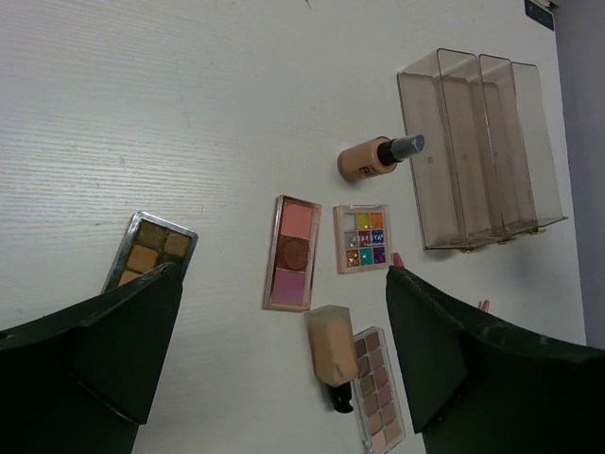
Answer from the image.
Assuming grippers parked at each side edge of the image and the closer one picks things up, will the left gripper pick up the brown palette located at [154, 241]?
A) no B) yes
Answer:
B
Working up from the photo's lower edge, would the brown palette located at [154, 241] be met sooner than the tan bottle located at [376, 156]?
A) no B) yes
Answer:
B
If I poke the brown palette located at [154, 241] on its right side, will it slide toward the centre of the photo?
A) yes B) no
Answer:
B
